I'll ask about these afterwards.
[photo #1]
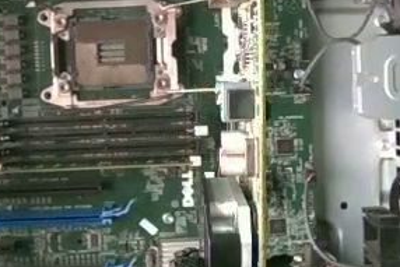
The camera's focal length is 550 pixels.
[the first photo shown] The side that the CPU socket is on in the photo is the left.
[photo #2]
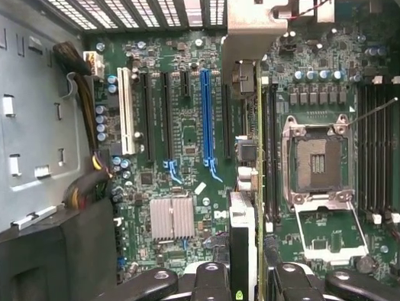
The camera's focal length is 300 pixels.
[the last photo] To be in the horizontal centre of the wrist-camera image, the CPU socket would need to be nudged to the left.
